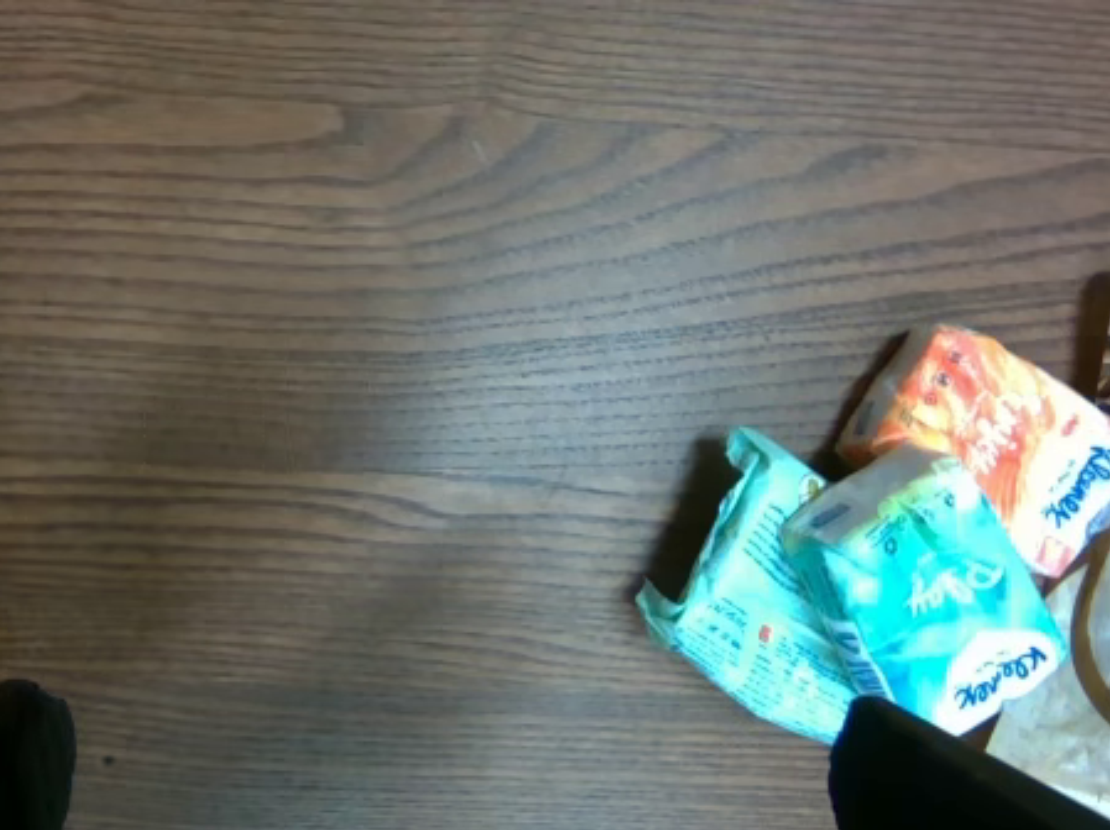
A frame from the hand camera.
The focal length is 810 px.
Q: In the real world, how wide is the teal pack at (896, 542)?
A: Close to 0.054 meters.
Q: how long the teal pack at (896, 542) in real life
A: Best guess, 0.078 meters.
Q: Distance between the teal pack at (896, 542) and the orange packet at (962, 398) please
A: Best guess: 0.066 meters.
